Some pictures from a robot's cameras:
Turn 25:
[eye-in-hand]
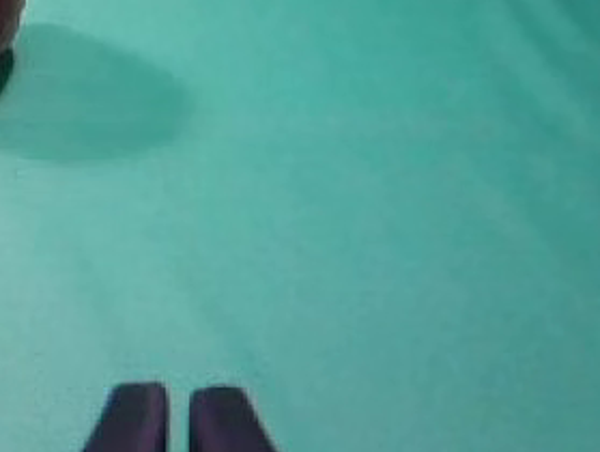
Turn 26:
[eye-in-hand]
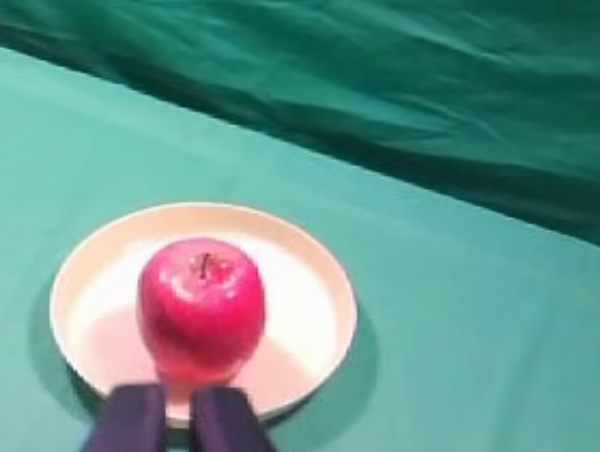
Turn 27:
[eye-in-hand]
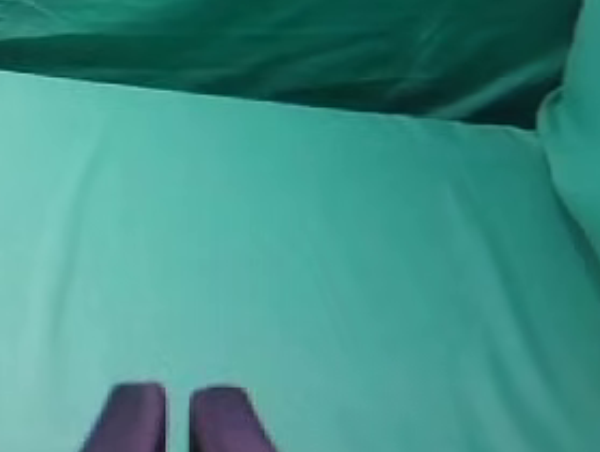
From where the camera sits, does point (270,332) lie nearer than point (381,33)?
yes

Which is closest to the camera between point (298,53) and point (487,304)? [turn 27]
point (487,304)

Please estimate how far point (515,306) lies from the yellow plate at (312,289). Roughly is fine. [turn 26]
13 centimeters

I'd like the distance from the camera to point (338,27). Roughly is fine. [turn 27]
80 centimeters

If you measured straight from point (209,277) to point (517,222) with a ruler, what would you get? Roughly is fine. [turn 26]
27 centimeters

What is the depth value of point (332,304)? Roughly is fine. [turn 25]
33 centimeters

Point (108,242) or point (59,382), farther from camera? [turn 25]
point (108,242)

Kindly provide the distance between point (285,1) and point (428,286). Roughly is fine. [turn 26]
24 centimeters

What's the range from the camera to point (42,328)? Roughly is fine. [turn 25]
31 centimeters

